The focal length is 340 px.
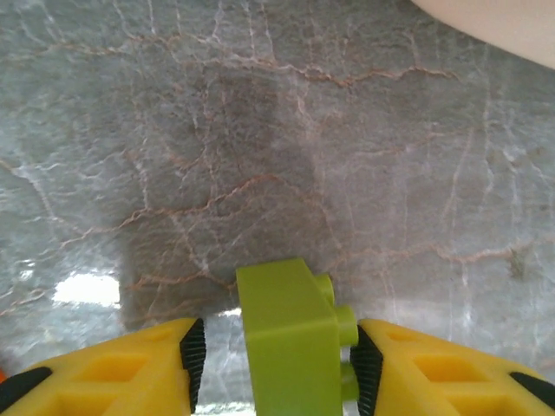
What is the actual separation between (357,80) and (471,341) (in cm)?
9.7

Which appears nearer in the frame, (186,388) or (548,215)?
(186,388)

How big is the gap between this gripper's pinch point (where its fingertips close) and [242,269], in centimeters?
2.0

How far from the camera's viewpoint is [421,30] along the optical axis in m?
0.086

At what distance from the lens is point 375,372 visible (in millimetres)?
75

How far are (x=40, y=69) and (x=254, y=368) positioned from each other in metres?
0.080

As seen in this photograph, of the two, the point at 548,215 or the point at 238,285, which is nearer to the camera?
the point at 238,285

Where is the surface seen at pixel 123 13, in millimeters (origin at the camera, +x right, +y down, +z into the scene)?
(-33, -43, 75)

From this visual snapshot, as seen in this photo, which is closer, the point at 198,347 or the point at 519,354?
the point at 198,347

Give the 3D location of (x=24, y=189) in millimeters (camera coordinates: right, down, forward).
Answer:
(-60, -5, 82)

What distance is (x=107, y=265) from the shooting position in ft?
0.295

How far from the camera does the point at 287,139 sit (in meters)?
0.088

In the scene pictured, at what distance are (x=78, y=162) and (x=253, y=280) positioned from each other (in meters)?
0.052

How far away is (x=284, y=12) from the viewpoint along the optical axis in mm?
80

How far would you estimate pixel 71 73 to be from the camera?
0.251 feet

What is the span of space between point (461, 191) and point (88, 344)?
116 millimetres

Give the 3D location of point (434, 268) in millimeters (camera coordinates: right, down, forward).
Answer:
(50, 19, 106)

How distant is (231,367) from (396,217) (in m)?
0.068

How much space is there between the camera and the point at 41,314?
0.297ft

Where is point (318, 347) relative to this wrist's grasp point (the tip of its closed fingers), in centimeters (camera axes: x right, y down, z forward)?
(0.8, -0.7, -2.4)

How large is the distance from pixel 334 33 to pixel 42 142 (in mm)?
74

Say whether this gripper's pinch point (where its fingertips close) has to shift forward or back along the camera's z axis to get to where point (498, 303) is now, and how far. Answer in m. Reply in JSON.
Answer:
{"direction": "forward", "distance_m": 0.021}

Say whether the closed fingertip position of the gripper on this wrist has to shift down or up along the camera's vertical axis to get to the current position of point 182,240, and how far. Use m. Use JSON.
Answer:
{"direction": "up", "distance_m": 0.026}

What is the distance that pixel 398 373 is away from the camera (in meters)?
0.063

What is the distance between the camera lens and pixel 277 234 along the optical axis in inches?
3.74
